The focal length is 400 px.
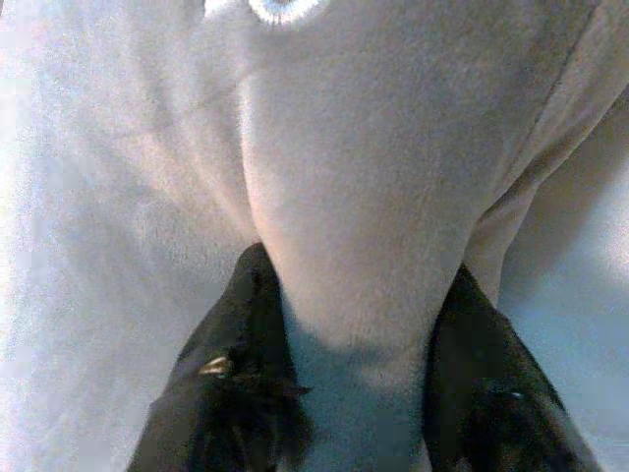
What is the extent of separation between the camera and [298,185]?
63mm

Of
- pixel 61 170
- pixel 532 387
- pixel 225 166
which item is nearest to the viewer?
pixel 532 387

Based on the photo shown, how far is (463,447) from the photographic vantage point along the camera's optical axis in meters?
0.062

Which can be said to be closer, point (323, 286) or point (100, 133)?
point (323, 286)

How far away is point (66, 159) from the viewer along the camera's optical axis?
0.112 meters

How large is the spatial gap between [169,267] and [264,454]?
6.1 cm

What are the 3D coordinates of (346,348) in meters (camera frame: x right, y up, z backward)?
(0.006, -0.019, -0.069)

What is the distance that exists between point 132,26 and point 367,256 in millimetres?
69

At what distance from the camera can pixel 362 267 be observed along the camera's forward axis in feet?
0.210

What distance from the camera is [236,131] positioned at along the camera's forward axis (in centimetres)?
7.6

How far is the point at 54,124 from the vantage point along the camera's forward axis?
0.110 meters

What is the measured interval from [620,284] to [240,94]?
122 millimetres

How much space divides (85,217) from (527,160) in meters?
0.112

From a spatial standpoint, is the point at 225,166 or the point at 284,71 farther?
the point at 225,166

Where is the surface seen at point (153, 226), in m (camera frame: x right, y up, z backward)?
(-0.042, 0.002, -0.108)

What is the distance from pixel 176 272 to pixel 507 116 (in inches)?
3.48

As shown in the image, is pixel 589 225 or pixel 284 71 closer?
pixel 284 71

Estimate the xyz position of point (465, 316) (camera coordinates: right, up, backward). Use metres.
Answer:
(0.025, -0.013, -0.063)

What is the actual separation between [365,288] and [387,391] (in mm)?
20

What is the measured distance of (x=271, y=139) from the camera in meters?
0.064

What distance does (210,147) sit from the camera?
0.276 ft

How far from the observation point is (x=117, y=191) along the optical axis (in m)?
0.109

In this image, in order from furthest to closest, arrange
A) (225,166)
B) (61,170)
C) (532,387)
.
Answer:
(61,170) → (225,166) → (532,387)
